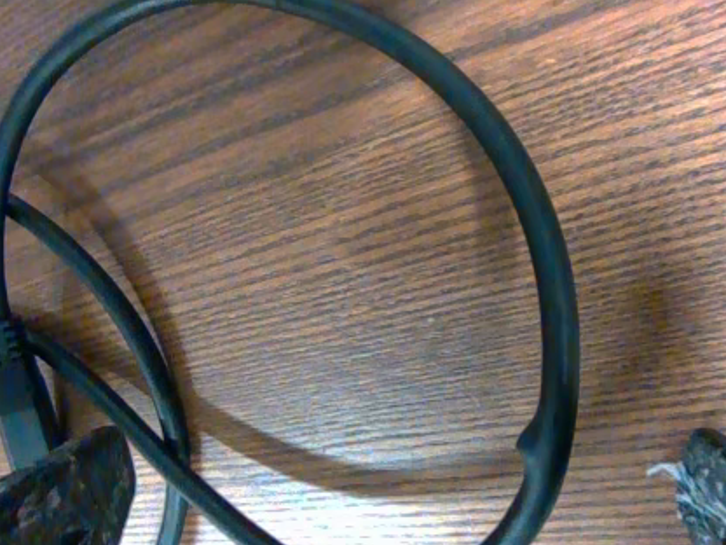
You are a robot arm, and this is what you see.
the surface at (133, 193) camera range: 146 mm
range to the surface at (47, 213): 161 mm
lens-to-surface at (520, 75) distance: 99 mm
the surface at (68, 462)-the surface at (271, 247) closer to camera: the surface at (68, 462)
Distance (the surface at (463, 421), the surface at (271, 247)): 56 mm
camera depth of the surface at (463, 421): 113 mm
